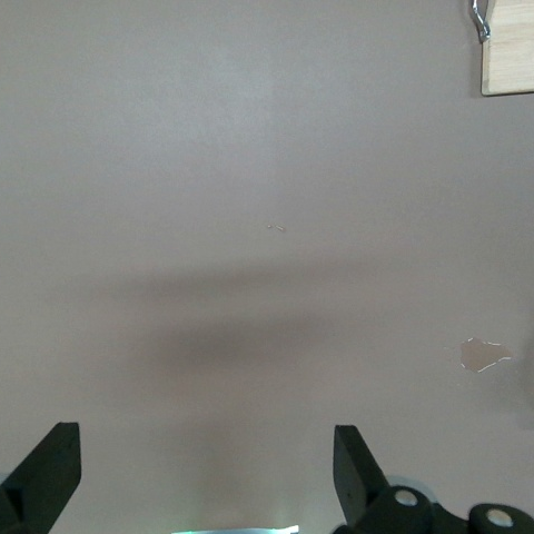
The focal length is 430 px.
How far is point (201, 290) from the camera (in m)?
0.572
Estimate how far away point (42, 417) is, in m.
0.613
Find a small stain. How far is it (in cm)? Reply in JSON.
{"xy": [482, 354], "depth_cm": 59.1}
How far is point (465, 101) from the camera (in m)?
0.519
